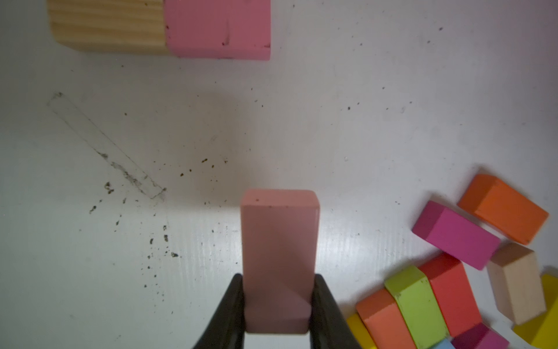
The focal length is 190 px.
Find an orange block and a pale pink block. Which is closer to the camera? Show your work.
Orange block: at (378, 309), depth ≈ 15.3 cm
Pale pink block: at (280, 215), depth ≈ 7.1 cm
Compare the depths: 7.1 < 15.3
Closer: pale pink block
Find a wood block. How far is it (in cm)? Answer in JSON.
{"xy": [491, 200], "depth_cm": 14.5}
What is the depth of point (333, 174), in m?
0.14
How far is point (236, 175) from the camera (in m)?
0.14
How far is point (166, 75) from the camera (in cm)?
12.6
